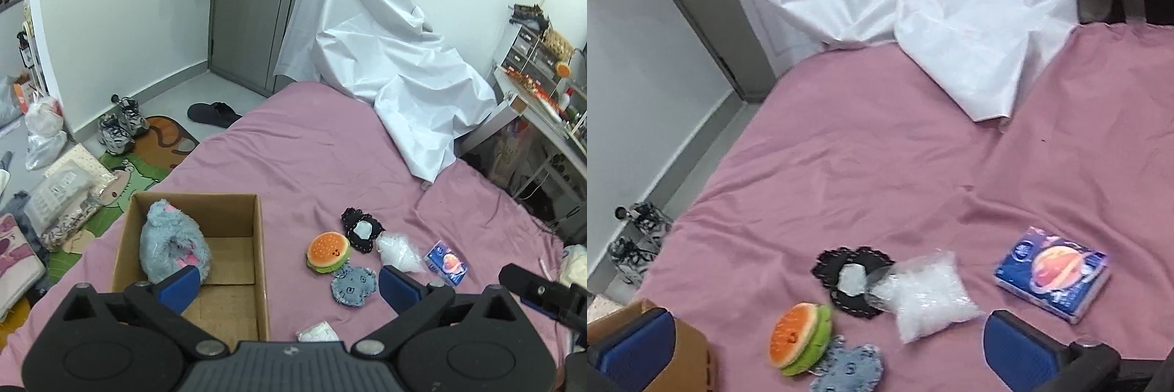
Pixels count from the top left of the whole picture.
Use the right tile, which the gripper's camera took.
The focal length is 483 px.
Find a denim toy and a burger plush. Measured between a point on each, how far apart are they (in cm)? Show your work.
Denim toy: pixel (848, 382), depth ≈ 32.7 cm
Burger plush: pixel (804, 338), depth ≈ 35.4 cm
Gap in the image plane ≈ 4.1 cm
Depth gap = 35.4 − 32.7 = 2.7 cm
Straight-line distance = √(gap in the image plane² + depth gap²) = √(4.1² + 2.7²) = 4.9 cm
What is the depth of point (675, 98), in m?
1.614
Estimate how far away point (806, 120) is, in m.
0.615
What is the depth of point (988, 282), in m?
0.340
